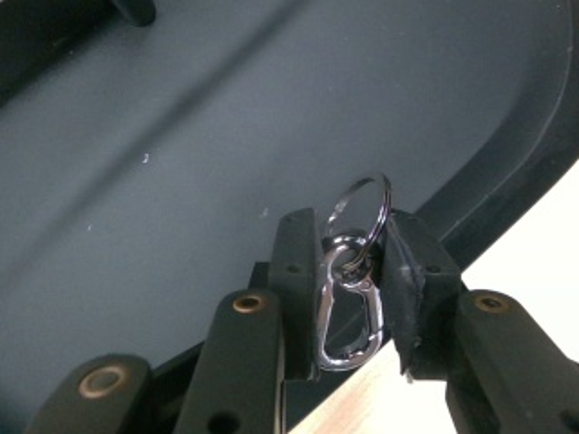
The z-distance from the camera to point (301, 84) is 15.2 cm.
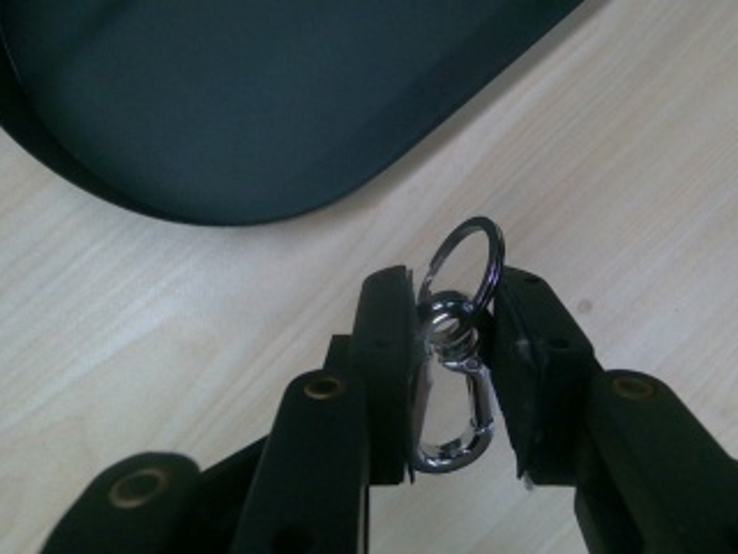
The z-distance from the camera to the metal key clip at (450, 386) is 19.7 cm.
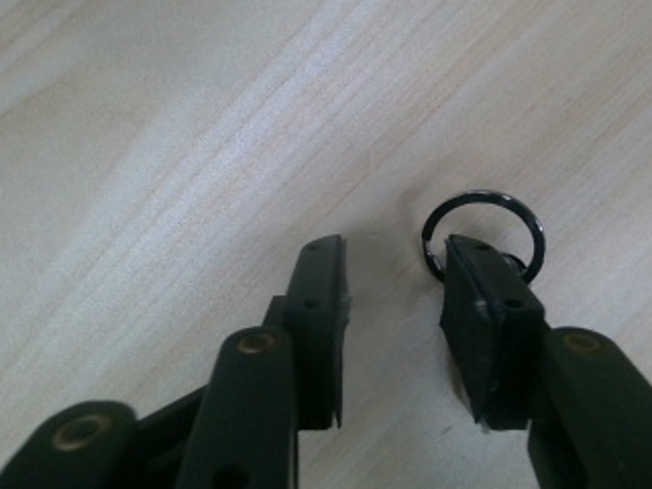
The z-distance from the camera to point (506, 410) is 7.7 cm.
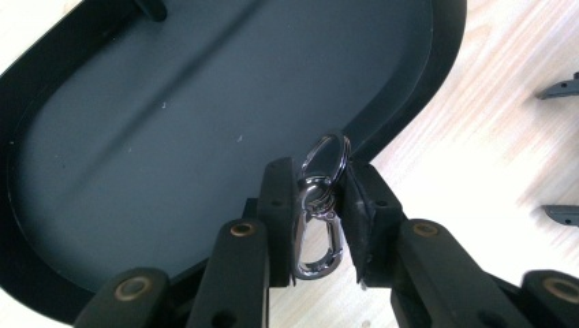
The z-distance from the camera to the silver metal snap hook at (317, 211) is 9.9 cm.
